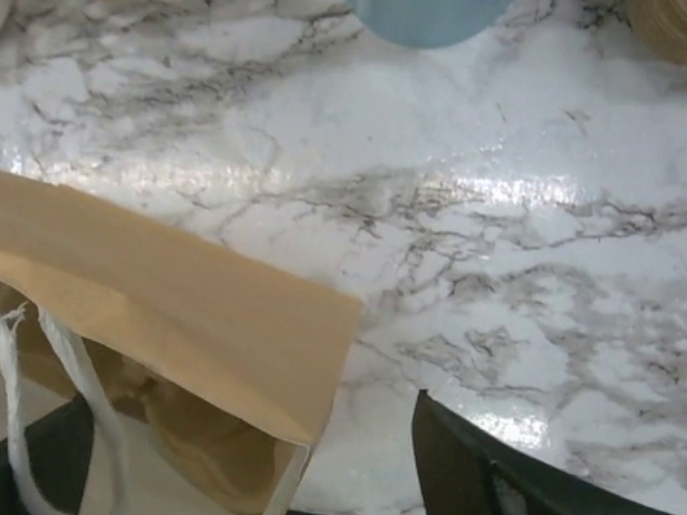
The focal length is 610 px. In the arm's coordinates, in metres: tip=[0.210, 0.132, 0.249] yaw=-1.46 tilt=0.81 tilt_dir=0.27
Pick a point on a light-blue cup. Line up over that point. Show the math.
Light-blue cup: pixel (414, 2)
Spot straight below the gripper: (332, 339)
Offset right in the picture ≈ 0.048 m
Offset up in the picture ≈ 0.167 m
Picture right, in the arm's axes = (cos(yaw), sin(yaw)) = (cos(-1.46), sin(-1.46)) = (0.111, -0.994)
Picture up, in the arm's axes = (-sin(yaw), cos(yaw)) = (0.994, 0.111)
Move = offset right × picture right + offset up × picture up = 0.048 × (0.111, -0.994) + 0.167 × (0.994, 0.111) = (0.171, -0.029) m
Target = tip + move = (0.210, 0.132) + (0.171, -0.029) = (0.381, 0.103) m
Length of the move = √(0.171² + (-0.029)²) = 0.173 m
Lined up to begin with (within 0.02 m)? 0.173 ≥ 0.02, so no
